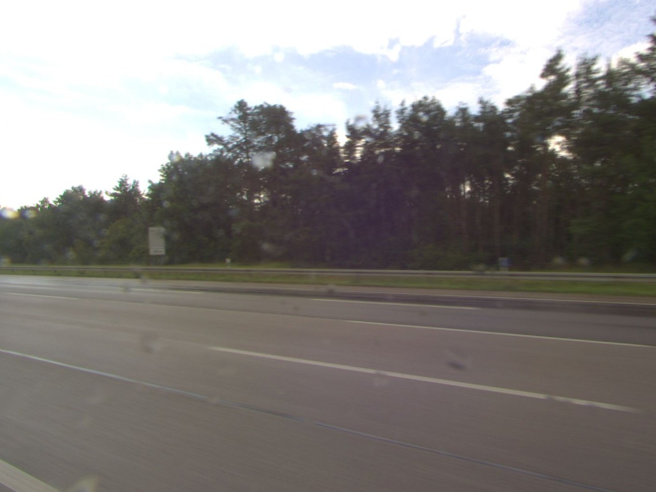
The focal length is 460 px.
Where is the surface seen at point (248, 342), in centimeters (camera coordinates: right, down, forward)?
(-141, 166, 852)

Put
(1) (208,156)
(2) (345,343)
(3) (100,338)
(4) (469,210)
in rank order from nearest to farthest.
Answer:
1. (2) (345,343)
2. (3) (100,338)
3. (4) (469,210)
4. (1) (208,156)

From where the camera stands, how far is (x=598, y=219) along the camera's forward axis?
89.7ft

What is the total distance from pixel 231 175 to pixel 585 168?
116 feet

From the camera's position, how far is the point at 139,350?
7.91 meters

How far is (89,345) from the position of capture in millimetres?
8380

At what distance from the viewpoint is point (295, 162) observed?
46954 mm

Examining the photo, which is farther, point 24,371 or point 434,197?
point 434,197

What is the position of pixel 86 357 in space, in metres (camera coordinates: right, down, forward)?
(-3.65, 1.65, 7.48)

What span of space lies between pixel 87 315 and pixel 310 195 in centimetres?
2830

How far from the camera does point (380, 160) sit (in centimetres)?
3726

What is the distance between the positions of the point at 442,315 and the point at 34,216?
1997cm

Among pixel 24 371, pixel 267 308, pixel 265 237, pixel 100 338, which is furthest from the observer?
pixel 265 237

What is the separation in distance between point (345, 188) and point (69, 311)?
82.1 ft

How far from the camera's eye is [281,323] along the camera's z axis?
10.7 m

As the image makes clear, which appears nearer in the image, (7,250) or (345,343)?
(345,343)

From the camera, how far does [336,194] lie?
3780 centimetres

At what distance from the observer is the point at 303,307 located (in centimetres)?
1414

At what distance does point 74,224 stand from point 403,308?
219 ft

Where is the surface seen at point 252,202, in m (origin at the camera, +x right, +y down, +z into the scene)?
(-8.18, -4.61, 52.52)

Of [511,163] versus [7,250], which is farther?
[511,163]

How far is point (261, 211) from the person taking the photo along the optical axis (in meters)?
50.9

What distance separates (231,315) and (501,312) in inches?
279
